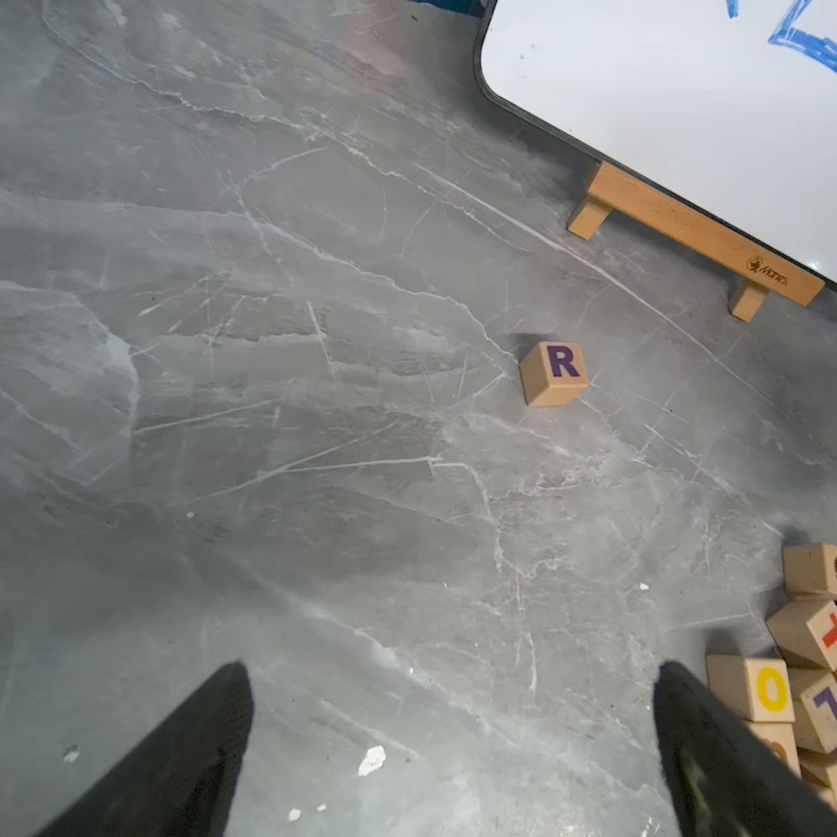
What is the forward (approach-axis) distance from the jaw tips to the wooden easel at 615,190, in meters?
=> About 0.30 m along the axis.
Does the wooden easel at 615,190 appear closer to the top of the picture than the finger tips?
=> Yes.
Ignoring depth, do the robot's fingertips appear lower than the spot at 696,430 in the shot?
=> Yes.
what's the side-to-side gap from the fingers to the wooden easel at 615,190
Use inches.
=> 4 in to the right, roughly.
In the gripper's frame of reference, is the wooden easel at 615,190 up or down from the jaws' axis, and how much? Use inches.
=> Move 3 in up.
